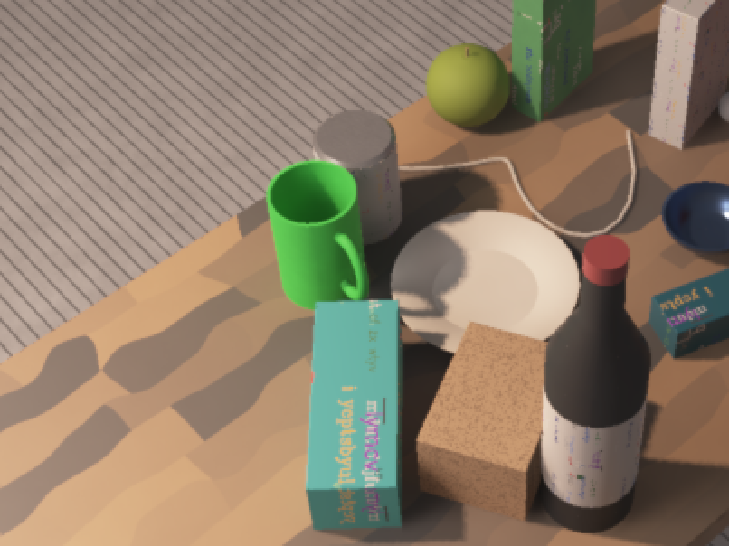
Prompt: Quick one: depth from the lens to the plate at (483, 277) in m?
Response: Its depth is about 1.35 m.

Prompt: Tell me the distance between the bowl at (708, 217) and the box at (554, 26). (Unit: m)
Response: Approximately 0.23 m.

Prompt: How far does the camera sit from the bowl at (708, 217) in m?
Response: I'd estimate 1.37 m.

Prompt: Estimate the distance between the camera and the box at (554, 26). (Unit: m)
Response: It's roughly 1.40 m from the lens.

